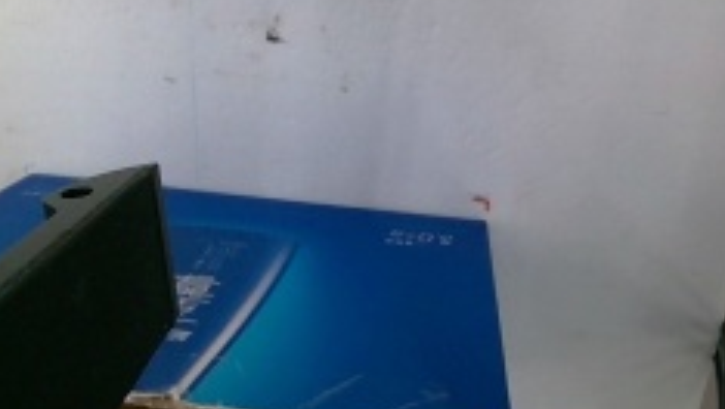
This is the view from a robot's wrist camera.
1. So how far away from us is the box near (x=348, y=323) in this picture, in centimetres?
The box near (x=348, y=323) sits about 26.3 cm away.
2. how far is pixel (x=584, y=286) from pixel (x=196, y=97) in real life
Give it in centimetres.
Looks like 23.1 cm.
3. In the actual world, pixel (x=549, y=159) is how far from the box near (x=348, y=323), in centimetres?
roughly 14.6 cm
4. What distance separates pixel (x=181, y=63) from pixel (x=714, y=131), in centimetres?
My estimate is 27.2 cm.
5. Give me the depth of pixel (x=549, y=159). Give it in centimetres.
Its depth is about 34.1 cm.
6. how far apart pixel (x=559, y=398) and pixel (x=85, y=100)
Give it in centimetres.
About 31.3 cm.
7. At what distance from the camera does pixel (x=85, y=100) appear, in centimetres?
35.7 cm, roughly.
8. What's the distance to pixel (x=196, y=97) from the camera position, in centimetres?
It's roughly 35.0 cm from the lens.
